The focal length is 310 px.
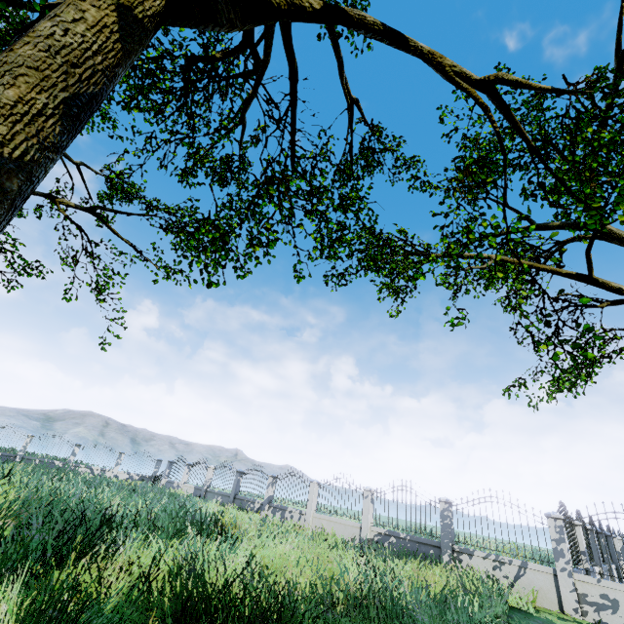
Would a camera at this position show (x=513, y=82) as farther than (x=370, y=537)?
No

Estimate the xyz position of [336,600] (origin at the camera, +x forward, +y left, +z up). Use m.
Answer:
(5.10, -0.41, -4.71)

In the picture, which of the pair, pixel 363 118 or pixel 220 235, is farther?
pixel 363 118

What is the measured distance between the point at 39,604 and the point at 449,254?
11312 mm

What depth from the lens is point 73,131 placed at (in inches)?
133

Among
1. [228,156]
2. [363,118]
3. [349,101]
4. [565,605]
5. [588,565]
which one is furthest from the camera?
[228,156]

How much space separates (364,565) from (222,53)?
522 inches

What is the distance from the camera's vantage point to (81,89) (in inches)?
130

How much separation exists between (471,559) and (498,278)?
1604 centimetres

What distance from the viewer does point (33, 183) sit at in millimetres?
3090

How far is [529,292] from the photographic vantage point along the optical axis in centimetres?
902

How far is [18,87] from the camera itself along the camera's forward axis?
2.84 m

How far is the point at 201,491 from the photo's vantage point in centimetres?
2123

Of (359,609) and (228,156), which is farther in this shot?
(228,156)

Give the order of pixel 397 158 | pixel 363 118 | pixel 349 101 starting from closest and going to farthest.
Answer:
1. pixel 349 101
2. pixel 363 118
3. pixel 397 158

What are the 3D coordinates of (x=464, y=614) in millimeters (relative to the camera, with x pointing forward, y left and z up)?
(5383, -2633, -5223)

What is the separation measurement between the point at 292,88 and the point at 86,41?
5418 millimetres

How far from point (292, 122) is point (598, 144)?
371 inches

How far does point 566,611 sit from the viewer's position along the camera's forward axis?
8180 millimetres

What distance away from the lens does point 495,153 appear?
9211 mm

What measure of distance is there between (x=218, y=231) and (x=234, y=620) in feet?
30.4

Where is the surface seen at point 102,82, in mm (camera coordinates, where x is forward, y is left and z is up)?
(3545, 2376, 2609)

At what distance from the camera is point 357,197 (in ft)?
62.1
